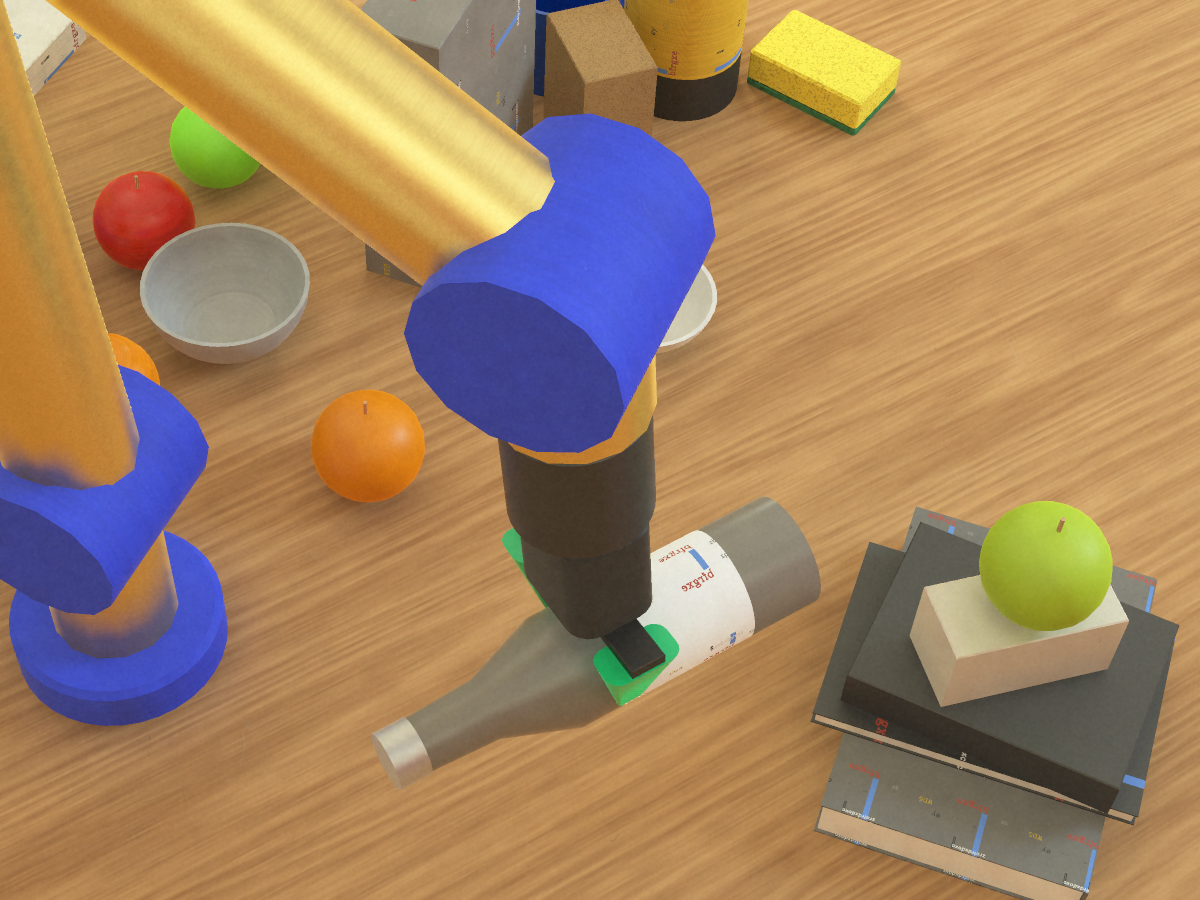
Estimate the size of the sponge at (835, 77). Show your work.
Physical size ≈ 10.1 cm
Edge pixels: (761, 40), (885, 102)
Size in pixels = √((885 - 761)² + (102 - 40)²) = 139 px
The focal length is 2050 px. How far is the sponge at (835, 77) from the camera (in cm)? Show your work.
Distance from the camera = focal length · physical size / size in pixels = 2050 · 10.1 / 139 = 149.0 cm
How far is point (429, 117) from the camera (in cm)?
76.6
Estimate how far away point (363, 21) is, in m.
0.772
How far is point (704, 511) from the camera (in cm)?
127.8
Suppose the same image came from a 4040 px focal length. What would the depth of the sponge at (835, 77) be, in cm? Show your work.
Distance from the camera = focal length · physical size / size in pixels = 4040 · 10.1 / 139 = 293.6 cm
